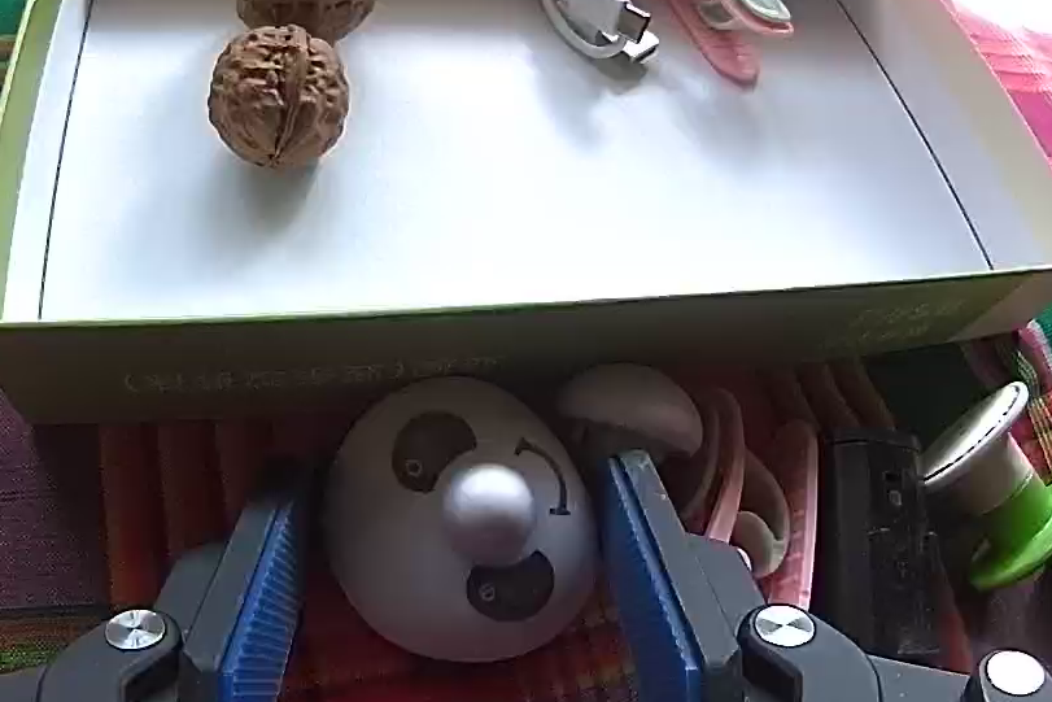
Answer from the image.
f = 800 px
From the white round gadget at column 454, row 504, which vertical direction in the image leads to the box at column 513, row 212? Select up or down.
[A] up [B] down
A
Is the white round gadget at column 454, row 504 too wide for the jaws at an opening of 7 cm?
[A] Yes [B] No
B
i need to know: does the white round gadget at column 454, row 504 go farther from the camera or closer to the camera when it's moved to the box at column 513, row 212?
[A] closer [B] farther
B
